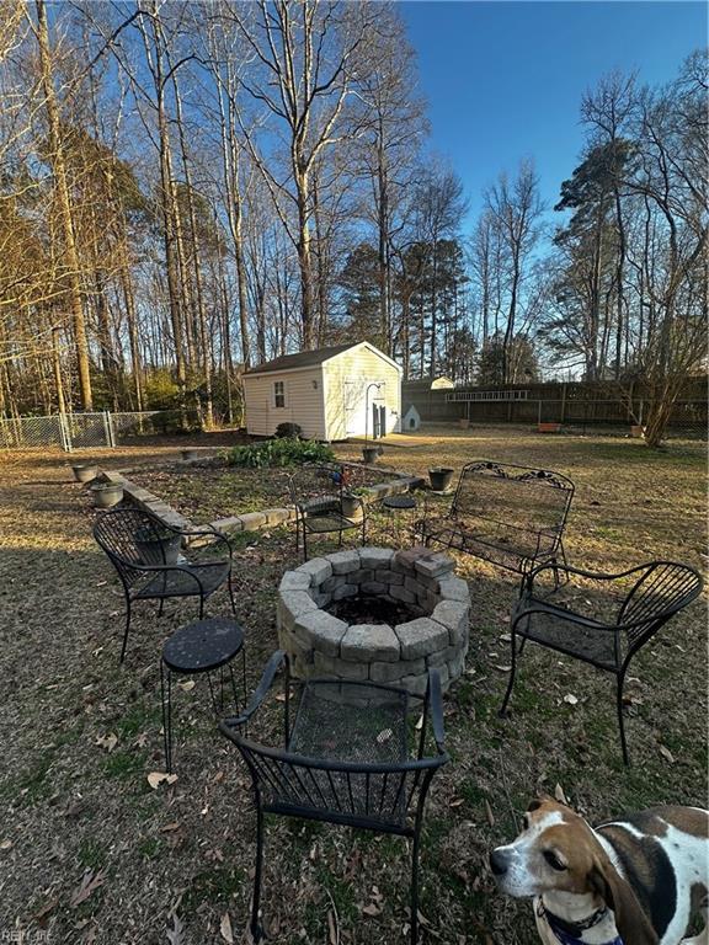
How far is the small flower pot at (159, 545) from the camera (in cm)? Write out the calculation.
Edges: (135, 545), (181, 545)
Real size ~ 37.9 cm
Size in pixels = 181 - 135 = 46 px
Focal length ~ 400 px
Distance from the camera = focal length * real size / size in pixels = 400 * 37.9 / 46 = 329.6 cm
